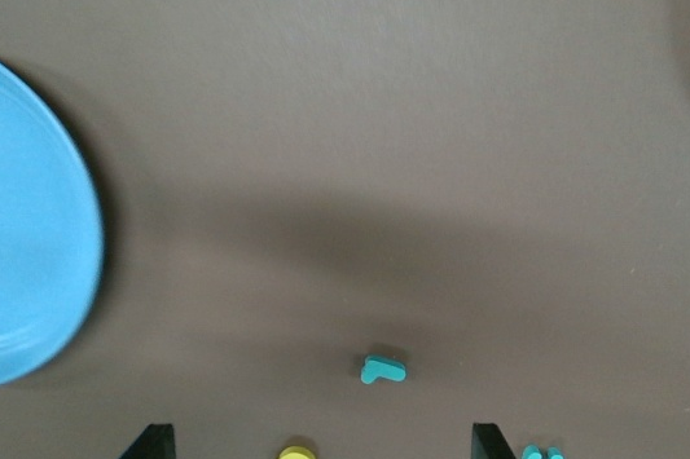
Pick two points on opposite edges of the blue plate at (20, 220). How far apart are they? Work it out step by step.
Real size ≈ 16.2 cm
Edges: (20, 80), (20, 375)
Size in pixels = 375 - 80 = 295 px
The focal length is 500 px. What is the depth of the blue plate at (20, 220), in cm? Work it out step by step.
Depth = focal length * real size / size in pixels = 500 * 16.2 / 295 = 27.5 cm
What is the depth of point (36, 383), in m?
0.314
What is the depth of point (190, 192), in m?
0.284
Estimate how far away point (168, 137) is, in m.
0.276
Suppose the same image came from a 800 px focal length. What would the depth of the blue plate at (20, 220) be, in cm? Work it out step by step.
Depth = focal length * real size / size in pixels = 800 * 16.2 / 295 = 43.9 cm
